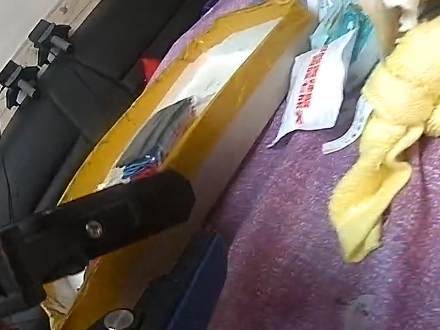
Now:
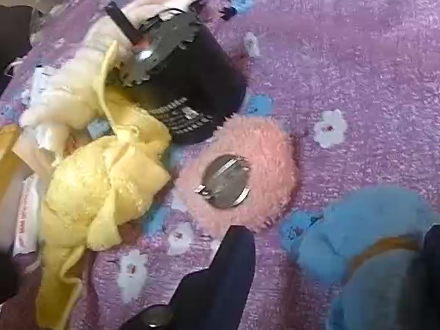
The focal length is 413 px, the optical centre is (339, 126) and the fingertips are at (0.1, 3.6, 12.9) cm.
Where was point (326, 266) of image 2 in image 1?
out of view
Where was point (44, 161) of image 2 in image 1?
[388, 23]
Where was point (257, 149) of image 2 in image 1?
out of view
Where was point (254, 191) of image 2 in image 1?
out of view
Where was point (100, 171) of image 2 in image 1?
out of view
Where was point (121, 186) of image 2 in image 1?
out of view
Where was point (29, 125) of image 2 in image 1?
out of view
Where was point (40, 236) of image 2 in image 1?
[365, 107]
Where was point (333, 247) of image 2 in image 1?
out of view
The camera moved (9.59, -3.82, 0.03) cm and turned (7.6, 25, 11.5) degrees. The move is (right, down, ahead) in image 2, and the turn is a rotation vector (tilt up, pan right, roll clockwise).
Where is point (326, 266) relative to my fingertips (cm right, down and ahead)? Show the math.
Match in image 1: out of view, so can't triangulate
Depth by eye ≈ 12.8 cm
Right of the camera ≈ -0.4 cm
Down from the camera ≈ 4.5 cm
Offset = (right, down, depth) − fingertips = (-0.4, 4.5, 12.8) − (0.1, 3.6, 12.9) = (-0.5, 0.9, -0.1) cm
Would closing now pinch that exact spot? yes
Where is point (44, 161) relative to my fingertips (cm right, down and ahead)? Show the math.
Match in image 1: (388, 23)
Lens distortion: too large to triangulate
Depth by eye ≈ 18.7 cm
Right of the camera ≈ -16.5 cm
Down from the camera ≈ 1.9 cm
Offset = (right, down, depth) − fingertips = (-16.5, 1.9, 18.7) − (0.1, 3.6, 12.9) = (-16.6, -1.7, 5.8) cm
Would closing now pinch that exact spot? no
